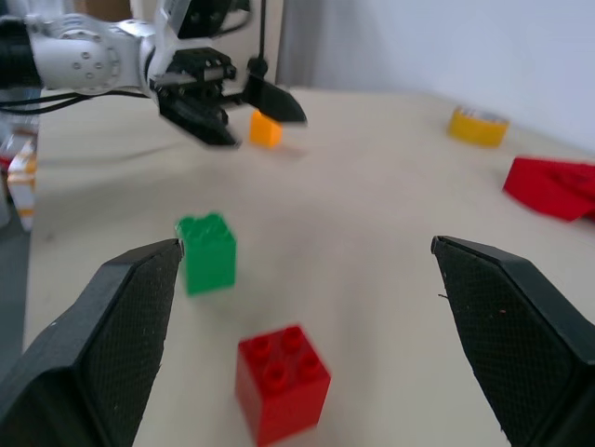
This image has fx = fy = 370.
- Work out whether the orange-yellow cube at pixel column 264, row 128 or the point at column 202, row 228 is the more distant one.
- The orange-yellow cube at pixel column 264, row 128
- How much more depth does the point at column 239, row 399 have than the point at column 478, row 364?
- 9.0 centimetres
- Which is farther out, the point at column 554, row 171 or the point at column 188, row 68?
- The point at column 554, row 171
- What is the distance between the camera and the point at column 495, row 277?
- 7.6 centimetres
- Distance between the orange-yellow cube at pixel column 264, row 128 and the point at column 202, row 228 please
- 24.6 centimetres
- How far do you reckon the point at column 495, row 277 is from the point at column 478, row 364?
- 2.1 centimetres
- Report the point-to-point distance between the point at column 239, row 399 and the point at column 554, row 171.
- 43.8 centimetres
